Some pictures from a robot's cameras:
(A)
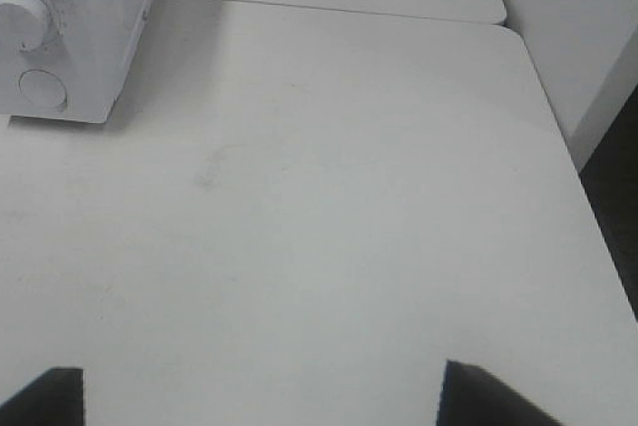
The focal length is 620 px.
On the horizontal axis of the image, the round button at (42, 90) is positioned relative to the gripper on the left.
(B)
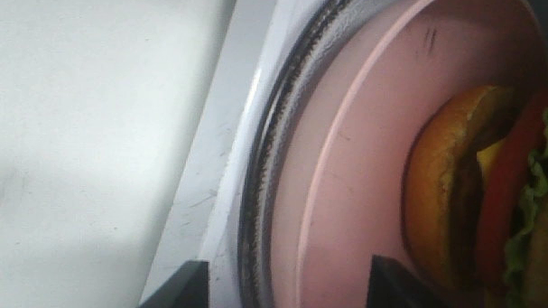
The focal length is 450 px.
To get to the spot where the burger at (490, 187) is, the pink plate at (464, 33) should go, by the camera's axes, 0.3 centimetres to the right, 6.9 centimetres down and 2.1 centimetres back.
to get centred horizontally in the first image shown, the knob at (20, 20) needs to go right.
